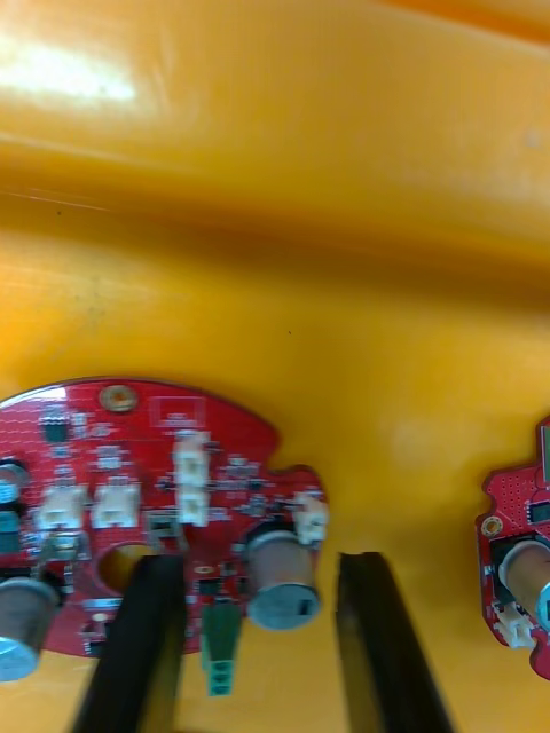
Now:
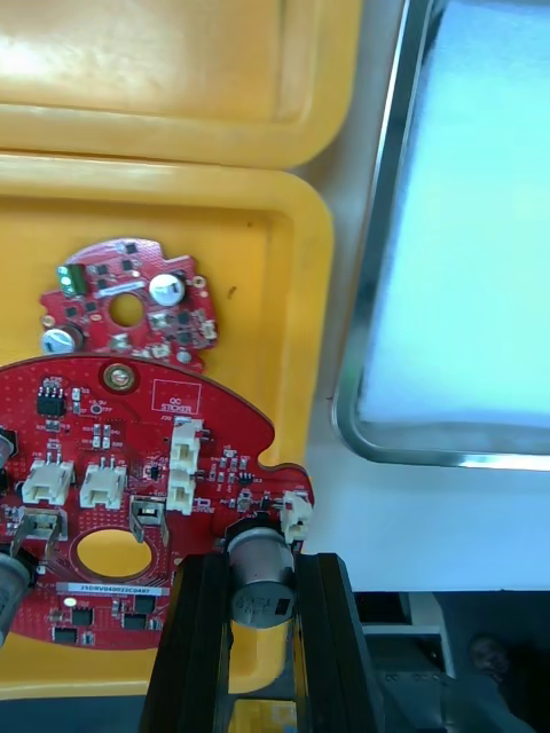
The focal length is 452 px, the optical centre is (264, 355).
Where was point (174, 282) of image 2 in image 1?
out of view
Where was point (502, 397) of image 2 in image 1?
out of view
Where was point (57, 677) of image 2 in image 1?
out of view
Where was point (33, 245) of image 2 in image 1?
[505, 380]
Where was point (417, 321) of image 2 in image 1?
out of view
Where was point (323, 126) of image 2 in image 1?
out of view
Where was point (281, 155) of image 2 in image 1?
out of view
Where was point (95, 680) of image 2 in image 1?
out of view
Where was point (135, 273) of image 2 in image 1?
out of view
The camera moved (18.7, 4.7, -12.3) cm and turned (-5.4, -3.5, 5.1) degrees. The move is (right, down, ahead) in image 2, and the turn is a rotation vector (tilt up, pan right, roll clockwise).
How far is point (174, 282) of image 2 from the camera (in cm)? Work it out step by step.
Match in image 1: out of view, so can't triangulate
Estimated depth ~ 22.4 cm
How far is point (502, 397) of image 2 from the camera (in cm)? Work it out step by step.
Match in image 1: out of view, so can't triangulate
Estimated depth ~ 28.7 cm
